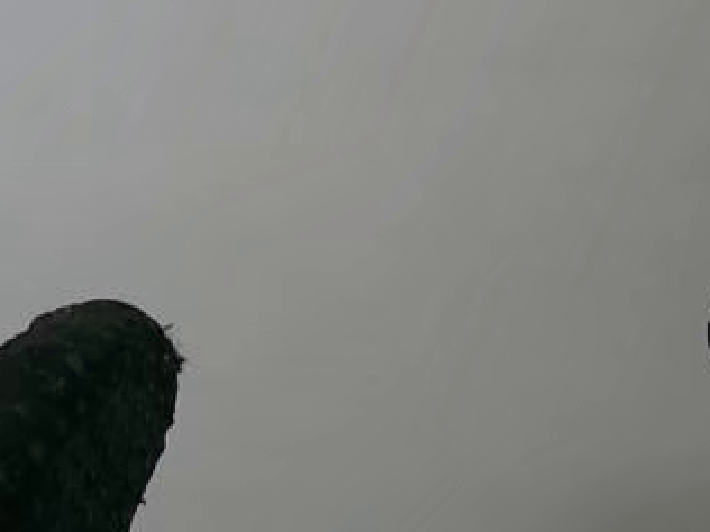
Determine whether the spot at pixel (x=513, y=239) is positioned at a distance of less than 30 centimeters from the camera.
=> No
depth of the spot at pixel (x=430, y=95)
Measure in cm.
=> 58.8 centimeters.
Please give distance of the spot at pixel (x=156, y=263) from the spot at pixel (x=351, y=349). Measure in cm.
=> That's roughly 14.6 centimeters.
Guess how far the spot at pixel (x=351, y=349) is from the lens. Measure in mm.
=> Somewhere near 633 millimeters.
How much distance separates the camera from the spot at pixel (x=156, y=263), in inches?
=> The spot at pixel (x=156, y=263) sits about 22.8 inches away.
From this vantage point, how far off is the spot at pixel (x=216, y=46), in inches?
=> I'd say 21.5 inches.
